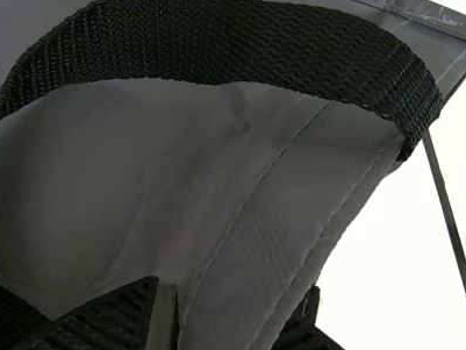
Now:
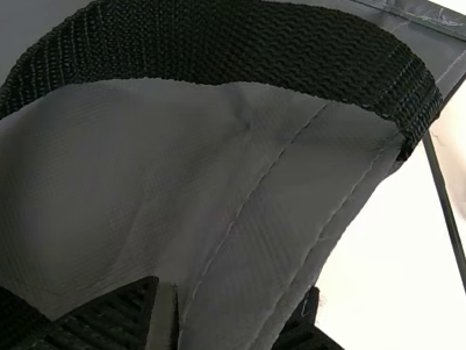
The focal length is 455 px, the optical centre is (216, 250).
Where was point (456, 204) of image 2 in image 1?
[455, 204]
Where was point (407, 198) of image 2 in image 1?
[408, 199]
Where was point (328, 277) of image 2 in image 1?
[328, 277]
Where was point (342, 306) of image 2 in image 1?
[341, 307]
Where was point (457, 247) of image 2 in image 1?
[457, 247]
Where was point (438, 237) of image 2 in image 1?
[438, 238]
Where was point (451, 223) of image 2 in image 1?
[451, 224]
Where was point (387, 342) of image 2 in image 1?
[387, 342]
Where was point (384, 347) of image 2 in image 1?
[384, 347]
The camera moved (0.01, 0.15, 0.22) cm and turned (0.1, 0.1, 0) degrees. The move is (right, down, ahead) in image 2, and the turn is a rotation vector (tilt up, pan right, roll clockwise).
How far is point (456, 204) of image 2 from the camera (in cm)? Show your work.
In image 1: (455, 204)
Lens distortion: small
Without the rotation = (455, 204) rotated by (-0.1, -0.1, 0) degrees = (454, 205)
Disparity in x = 454 - 456 = -2 px, too small to triangulate
Depth by eye ~ 56.0 cm
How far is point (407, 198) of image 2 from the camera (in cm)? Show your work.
In image 1: (408, 199)
Lens distortion: small
Without the rotation = (408, 199) rotated by (-0.1, -0.1, 0) degrees = (407, 200)
Disparity in y = 200 - 198 = 2 px, too small to triangulate
Depth by eye ~ 52.2 cm
